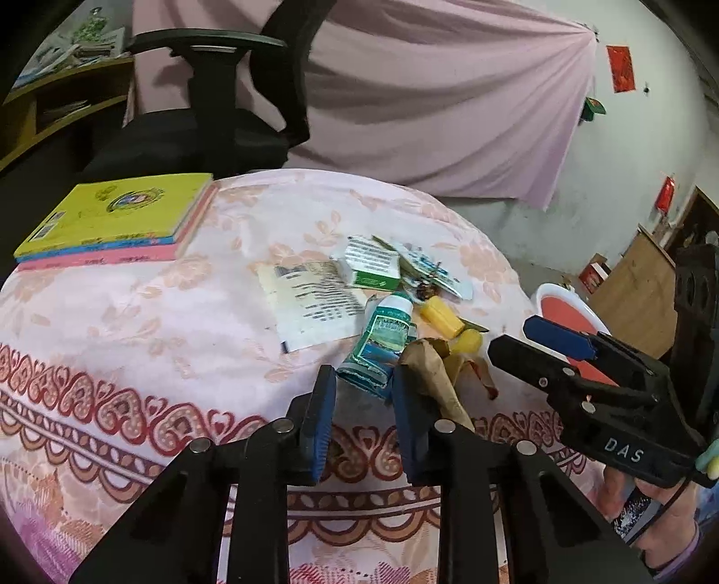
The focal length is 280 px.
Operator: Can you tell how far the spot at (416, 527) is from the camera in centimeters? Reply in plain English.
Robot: The distance from the camera to the spot at (416, 527) is 8.7 cm.
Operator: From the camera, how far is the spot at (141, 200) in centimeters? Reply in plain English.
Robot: The spot at (141, 200) lies at roughly 17.8 cm from the camera.
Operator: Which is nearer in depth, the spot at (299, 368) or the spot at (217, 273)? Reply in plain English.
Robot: Between the spot at (217, 273) and the spot at (299, 368), the nearer to the camera turns out to be the spot at (299, 368).
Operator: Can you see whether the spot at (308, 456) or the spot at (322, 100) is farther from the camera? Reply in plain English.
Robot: From the camera's viewpoint, the farther of the spot at (308, 456) and the spot at (322, 100) is the spot at (322, 100).
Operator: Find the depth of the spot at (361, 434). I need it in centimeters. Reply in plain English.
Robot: The camera is separated from the spot at (361, 434) by 11.5 cm.
